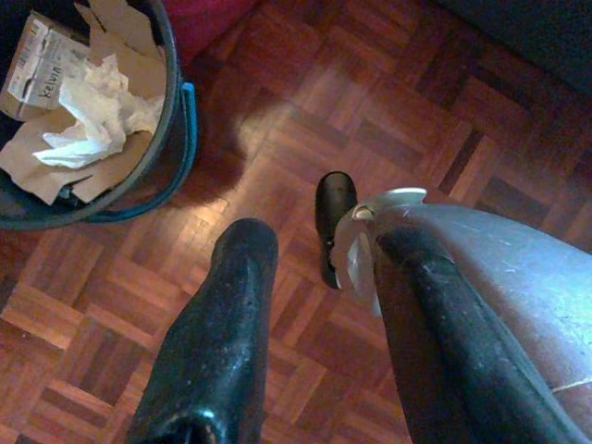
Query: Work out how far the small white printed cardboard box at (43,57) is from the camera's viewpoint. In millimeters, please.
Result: 463
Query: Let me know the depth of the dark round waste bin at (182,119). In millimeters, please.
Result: 407
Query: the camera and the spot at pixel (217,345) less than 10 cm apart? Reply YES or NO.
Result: YES
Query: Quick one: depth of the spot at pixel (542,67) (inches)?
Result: 23.5
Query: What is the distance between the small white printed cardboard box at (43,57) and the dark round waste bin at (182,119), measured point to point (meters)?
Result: 0.223
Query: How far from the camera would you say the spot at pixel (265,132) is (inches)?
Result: 24.8
